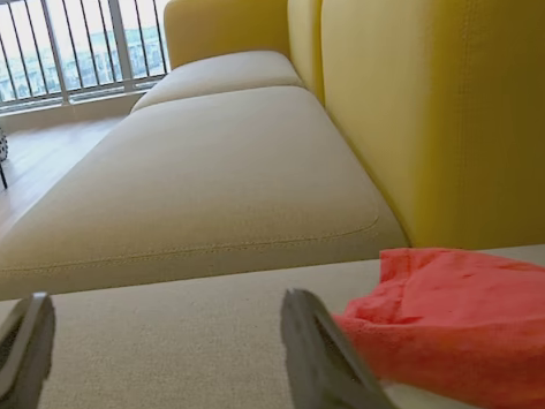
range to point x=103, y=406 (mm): 331
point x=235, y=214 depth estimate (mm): 735
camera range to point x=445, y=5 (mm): 590
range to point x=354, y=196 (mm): 752
